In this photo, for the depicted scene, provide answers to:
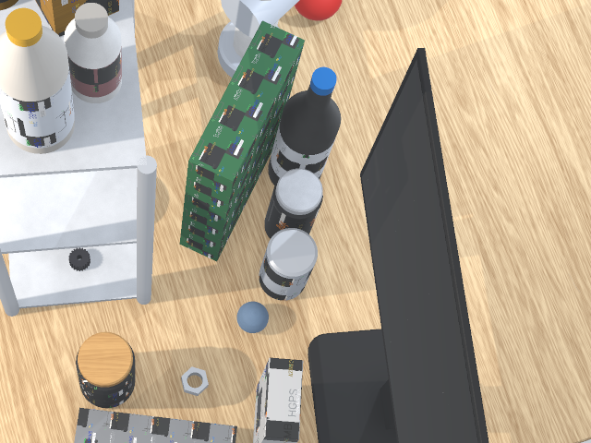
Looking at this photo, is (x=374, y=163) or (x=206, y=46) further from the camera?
(x=206, y=46)

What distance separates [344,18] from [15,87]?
33.95 inches

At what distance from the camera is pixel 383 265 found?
1573 mm

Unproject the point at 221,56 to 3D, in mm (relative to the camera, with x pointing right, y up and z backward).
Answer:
(-106, 236, -1811)

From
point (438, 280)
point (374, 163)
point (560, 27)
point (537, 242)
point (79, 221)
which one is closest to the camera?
point (438, 280)

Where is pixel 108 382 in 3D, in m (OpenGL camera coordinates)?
(-0.226, -0.194, -1.526)

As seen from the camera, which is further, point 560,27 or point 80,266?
point 560,27

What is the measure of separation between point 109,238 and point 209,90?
415 mm

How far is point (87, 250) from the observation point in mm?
1714

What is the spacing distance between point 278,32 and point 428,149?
11.65 inches

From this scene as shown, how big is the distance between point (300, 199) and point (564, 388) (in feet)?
1.504

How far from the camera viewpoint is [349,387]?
1.692 m

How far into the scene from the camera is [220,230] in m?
1.616

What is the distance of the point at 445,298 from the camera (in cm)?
129.5

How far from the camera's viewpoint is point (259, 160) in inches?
65.15

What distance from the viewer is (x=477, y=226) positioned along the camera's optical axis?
1.801 metres

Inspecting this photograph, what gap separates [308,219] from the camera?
1652 mm

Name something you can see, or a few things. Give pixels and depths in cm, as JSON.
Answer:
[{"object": "gear", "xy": [80, 256], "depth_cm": 169.6}, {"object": "nut", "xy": [194, 389], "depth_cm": 165.9}]
